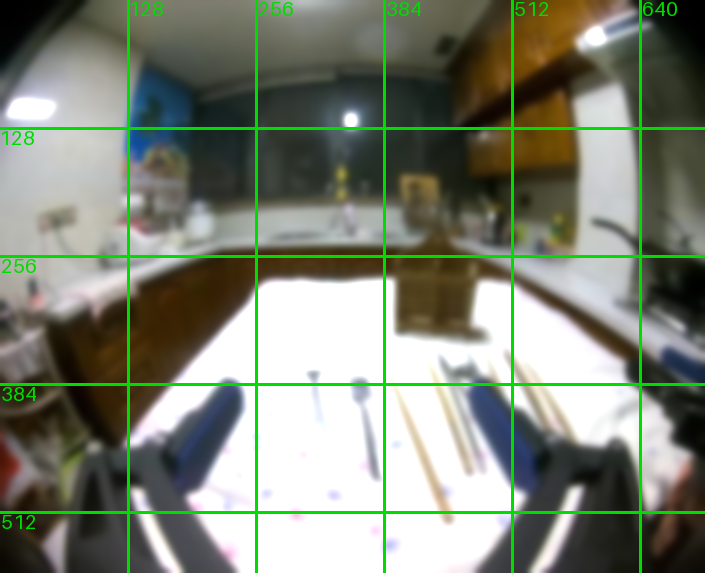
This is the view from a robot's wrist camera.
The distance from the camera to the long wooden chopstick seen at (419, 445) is 10in.
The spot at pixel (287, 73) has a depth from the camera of 65in.
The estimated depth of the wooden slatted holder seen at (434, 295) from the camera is 18in.
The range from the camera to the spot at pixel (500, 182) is 73in.
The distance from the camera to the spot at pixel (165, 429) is 9in.
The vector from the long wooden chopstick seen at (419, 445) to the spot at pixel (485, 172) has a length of 76in.
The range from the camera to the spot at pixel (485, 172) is 63in.
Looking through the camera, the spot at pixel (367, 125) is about 74in away.
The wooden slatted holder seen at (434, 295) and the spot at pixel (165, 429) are 18in apart.
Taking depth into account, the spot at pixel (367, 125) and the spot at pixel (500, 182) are 47in apart.
